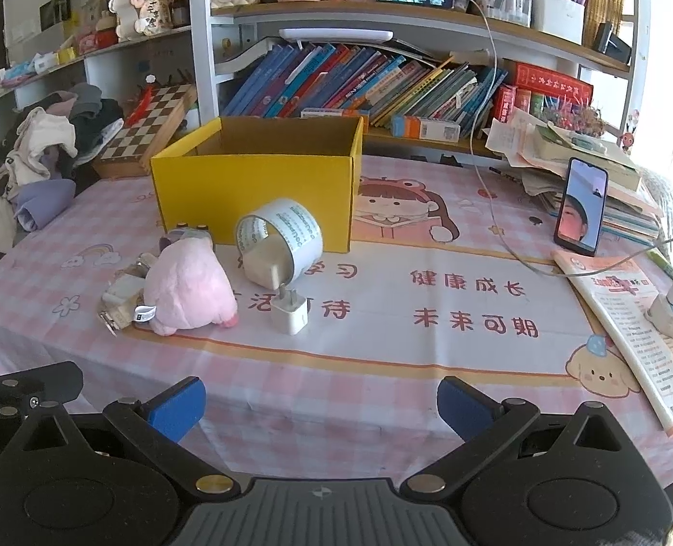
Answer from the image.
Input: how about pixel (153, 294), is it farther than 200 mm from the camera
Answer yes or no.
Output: Yes.
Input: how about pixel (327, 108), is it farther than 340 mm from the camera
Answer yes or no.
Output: Yes.
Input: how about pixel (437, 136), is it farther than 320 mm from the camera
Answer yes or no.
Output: Yes.
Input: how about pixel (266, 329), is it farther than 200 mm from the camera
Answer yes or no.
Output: Yes.
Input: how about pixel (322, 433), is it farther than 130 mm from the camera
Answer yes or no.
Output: Yes.
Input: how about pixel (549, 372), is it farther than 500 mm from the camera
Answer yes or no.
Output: No.
